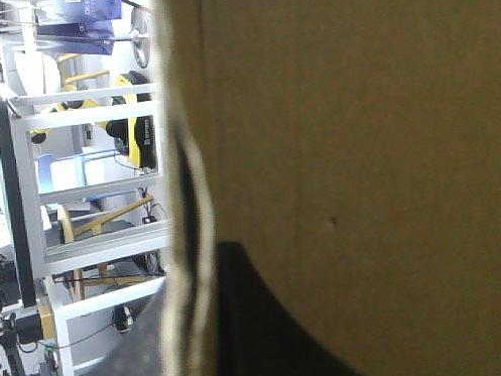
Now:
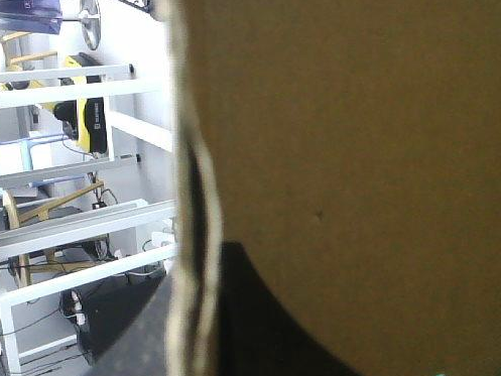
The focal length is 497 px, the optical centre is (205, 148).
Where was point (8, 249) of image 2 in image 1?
[64, 263]
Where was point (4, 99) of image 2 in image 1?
[60, 118]
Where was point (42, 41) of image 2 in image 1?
[95, 61]
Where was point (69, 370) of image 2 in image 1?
out of view
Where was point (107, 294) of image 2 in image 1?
hidden
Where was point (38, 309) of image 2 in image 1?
[92, 323]
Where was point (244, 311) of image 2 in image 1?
on the gripper
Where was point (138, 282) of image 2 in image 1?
hidden
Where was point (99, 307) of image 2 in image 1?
hidden
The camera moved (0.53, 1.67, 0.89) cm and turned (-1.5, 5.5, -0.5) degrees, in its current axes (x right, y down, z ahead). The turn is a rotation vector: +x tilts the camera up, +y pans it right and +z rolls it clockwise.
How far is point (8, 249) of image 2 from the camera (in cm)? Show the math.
In image 1: (64, 263)
Lens distortion: small
Without the rotation = (64, 263) rotated by (1.5, -5.5, 0.5) degrees = (11, 251)
Disparity in x = 11 - 8 = 3 px, too small to triangulate
Depth by eye ~ 312.5 cm
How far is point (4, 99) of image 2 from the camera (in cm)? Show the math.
In image 1: (60, 118)
Lens distortion: small
Without the rotation = (60, 118) rotated by (1.5, -5.5, 0.5) degrees = (7, 102)
Disparity in x = 7 - 4 = 3 px, too small to triangulate
Depth by eye ~ 313.0 cm
